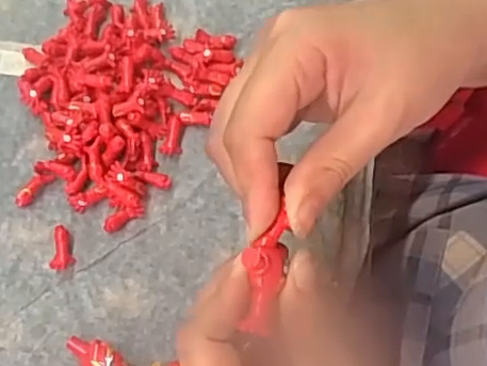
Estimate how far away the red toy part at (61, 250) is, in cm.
32.2
